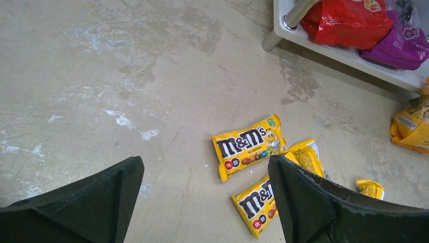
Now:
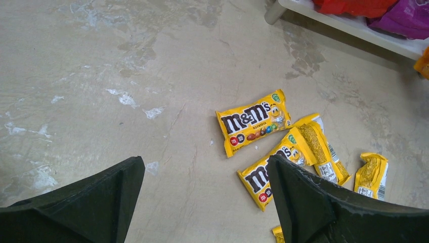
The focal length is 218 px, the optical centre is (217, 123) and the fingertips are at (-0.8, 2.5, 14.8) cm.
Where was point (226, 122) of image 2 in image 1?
[222, 145]
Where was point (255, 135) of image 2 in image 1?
[250, 160]
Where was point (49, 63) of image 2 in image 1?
[50, 83]
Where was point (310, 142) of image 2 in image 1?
[305, 167]
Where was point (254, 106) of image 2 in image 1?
[250, 130]
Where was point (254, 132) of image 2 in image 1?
[249, 156]
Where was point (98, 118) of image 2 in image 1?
[93, 138]
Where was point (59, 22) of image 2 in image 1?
[63, 45]
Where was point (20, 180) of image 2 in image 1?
[8, 201]
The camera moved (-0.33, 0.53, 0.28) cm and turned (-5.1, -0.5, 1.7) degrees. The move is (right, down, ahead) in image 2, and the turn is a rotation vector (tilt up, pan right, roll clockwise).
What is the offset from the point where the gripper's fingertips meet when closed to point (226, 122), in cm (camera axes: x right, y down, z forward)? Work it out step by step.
Same point in image 1: (222, 145)
Lens distortion: small
With the camera's turn undone = (222, 145) rotated by (5.1, 0.5, -1.7) degrees = (224, 125)
Shift in y = 125 − 122 = 3 px, too small to triangulate
Estimated depth ≈ 29.9 cm
Right of the camera = (x − centre x) × depth ÷ focal length = (226 − 217) × 29.9 ÷ 218 = 1.2 cm
Down from the camera = (y − centre y) × depth ÷ focal length = (122 − 123) × 29.9 ÷ 218 = -0.1 cm
From the fingertips = (right, down, depth) − fingertips = (1.2, -0.1, 29.9) − (-0.8, 2.5, 14.8) = (2.0, -2.6, 15.1) cm
Between the fingers? no
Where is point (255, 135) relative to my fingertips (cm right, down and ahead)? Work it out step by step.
Same point in image 1: (250, 160)
Lens distortion: small
With the camera's turn undone = (250, 160) rotated by (5.1, 0.5, -1.7) degrees = (252, 139)
Shift in y = 139 − 135 = 4 px, too small to triangulate
Estimated depth ≈ 30.6 cm
Right of the camera = (x − centre x) × depth ÷ focal length = (255 − 217) × 30.6 ÷ 218 = 5.3 cm
Down from the camera = (y − centre y) × depth ÷ focal length = (135 − 123) × 30.6 ÷ 218 = 1.7 cm
From the fingertips = (right, down, depth) − fingertips = (5.3, 1.7, 30.6) − (-0.8, 2.5, 14.8) = (6.1, -0.8, 15.8) cm
Between the fingers? no
